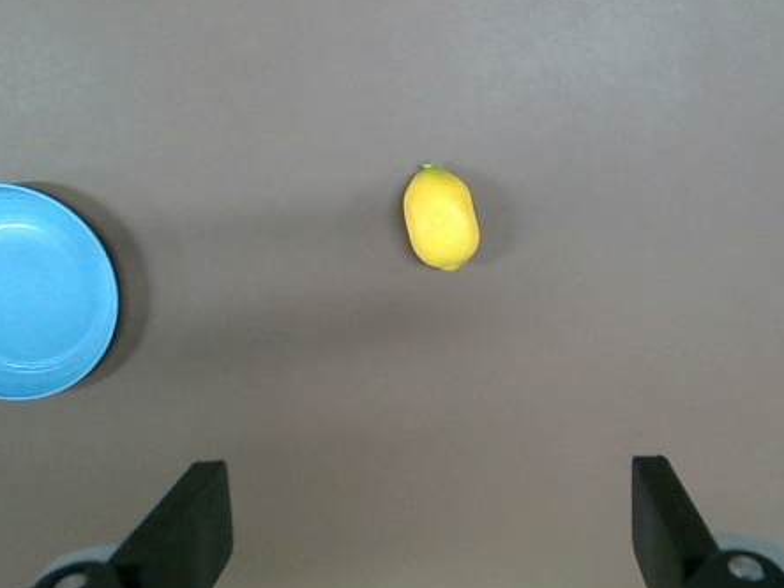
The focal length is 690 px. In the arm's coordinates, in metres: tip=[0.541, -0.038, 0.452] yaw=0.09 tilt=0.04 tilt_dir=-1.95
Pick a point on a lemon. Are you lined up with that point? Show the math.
Lemon: pixel (442, 219)
Going straight down, the gripper lands at: (467, 219)
Error right in the picture ≈ -0.020 m
Error up in the picture ≈ 0.001 m
Picture right, in the arm's axes = (cos(yaw), sin(yaw)) = (cos(0.09), sin(0.09)) = (0.996, 0.090)
Picture up, in the arm's axes = (-sin(yaw), cos(yaw)) = (-0.090, 0.996)
Move = error right · picture right + error up · picture up = -0.020 · (0.996, 0.090) + 0.001 · (-0.090, 0.996) = (-0.020, -0.001) m
New position = tip + move = (0.541, -0.038) + (-0.020, -0.001) = (0.521, -0.039) m
Length of the move = √((-0.020)² + (-0.001)²) = 0.02002 m
Lined up (within 0.02 m)? 0.02002 ≥ 0.02, so no
